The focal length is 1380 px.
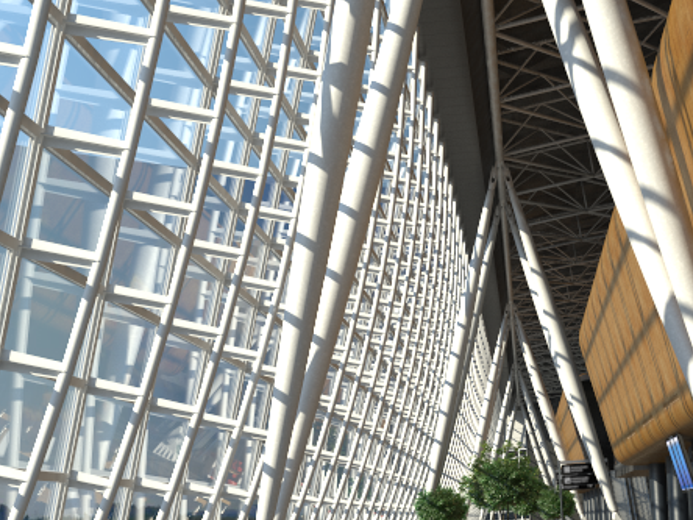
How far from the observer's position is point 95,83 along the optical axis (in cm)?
1544

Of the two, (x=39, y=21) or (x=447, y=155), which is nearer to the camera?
(x=39, y=21)

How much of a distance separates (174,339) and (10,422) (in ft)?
18.6

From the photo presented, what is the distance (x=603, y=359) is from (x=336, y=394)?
1450 cm

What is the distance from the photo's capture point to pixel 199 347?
2132 centimetres

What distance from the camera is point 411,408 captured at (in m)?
45.4

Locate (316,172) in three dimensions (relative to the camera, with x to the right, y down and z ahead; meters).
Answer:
(-0.43, -1.21, 20.15)

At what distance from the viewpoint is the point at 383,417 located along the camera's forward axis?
4637cm

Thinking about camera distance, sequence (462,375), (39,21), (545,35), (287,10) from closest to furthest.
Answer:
(39,21) < (287,10) < (545,35) < (462,375)

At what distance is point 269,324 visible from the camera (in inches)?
851

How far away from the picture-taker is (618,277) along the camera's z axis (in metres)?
31.5

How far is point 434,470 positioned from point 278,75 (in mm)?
34908

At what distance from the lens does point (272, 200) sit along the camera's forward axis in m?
24.6

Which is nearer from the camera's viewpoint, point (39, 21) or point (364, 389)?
point (39, 21)

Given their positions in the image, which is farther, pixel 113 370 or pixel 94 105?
pixel 113 370

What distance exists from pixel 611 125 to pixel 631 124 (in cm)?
350

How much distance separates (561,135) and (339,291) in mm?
35558

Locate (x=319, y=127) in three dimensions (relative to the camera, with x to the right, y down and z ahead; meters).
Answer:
(-0.38, -1.83, 20.15)

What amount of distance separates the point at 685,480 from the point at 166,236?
17.0 meters

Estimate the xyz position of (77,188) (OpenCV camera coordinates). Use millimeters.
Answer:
(-2898, -742, 15320)

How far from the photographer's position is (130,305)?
17.4m

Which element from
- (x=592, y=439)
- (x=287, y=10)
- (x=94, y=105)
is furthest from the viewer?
(x=592, y=439)

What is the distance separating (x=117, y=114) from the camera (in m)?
16.2
